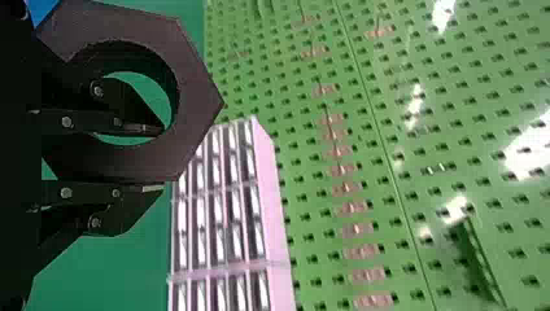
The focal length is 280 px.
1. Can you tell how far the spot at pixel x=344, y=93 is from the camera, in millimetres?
785 mm
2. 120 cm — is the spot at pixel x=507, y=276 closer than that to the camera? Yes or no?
yes
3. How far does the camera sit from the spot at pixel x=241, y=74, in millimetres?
931 mm
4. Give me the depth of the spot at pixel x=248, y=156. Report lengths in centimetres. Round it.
61 cm
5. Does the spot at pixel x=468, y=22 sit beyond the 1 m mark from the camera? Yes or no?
no
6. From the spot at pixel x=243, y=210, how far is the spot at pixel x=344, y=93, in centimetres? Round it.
44 cm
